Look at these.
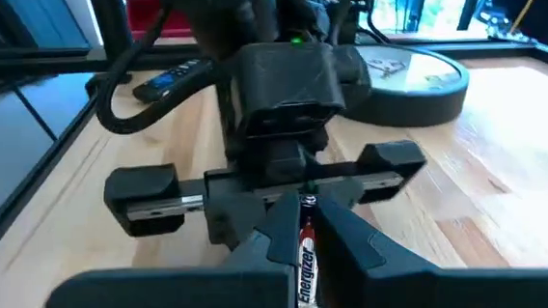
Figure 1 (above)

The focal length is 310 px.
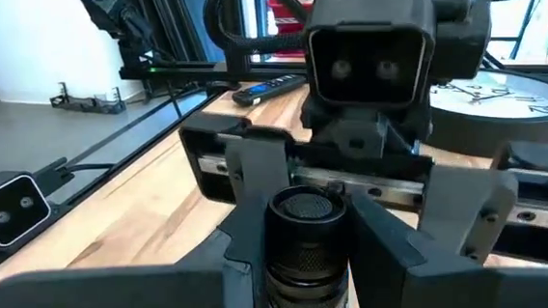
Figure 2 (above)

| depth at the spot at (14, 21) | 258.7 cm |
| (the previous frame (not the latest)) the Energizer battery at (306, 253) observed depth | 9.2 cm |
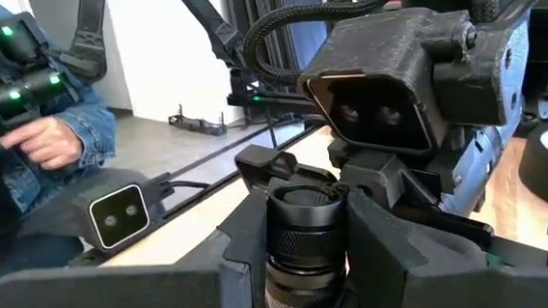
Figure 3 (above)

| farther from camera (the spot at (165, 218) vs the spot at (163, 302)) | the spot at (165, 218) |
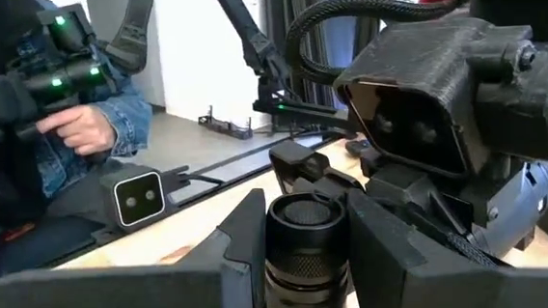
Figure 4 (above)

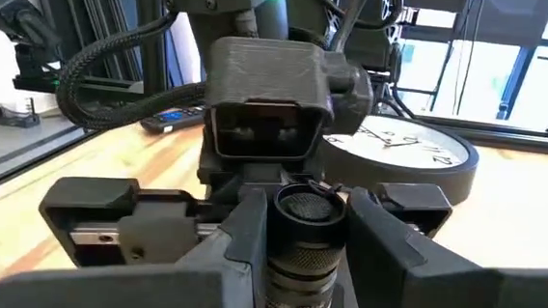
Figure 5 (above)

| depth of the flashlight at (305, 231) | 8.7 cm |
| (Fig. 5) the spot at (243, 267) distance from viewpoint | 6.0 cm |
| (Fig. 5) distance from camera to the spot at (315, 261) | 9.0 cm |
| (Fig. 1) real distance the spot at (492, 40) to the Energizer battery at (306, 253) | 69.8 cm |
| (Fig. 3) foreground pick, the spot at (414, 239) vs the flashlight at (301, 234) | the spot at (414, 239) |
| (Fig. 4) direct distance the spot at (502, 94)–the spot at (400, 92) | 3.3 cm |
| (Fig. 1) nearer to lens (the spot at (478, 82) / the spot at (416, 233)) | the spot at (416, 233) |
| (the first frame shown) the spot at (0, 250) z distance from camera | 21.7 cm |
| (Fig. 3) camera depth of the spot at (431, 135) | 10.9 cm |
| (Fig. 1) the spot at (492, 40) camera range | 59.2 cm |
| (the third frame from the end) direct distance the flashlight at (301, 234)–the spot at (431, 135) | 6.0 cm |
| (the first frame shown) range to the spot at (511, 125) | 35.8 cm |
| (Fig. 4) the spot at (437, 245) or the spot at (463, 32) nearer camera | the spot at (437, 245) |
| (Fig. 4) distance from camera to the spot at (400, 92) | 11.6 cm |
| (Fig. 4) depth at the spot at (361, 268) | 5.7 cm |
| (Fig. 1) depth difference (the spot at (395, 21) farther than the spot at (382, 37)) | 269.0 cm |
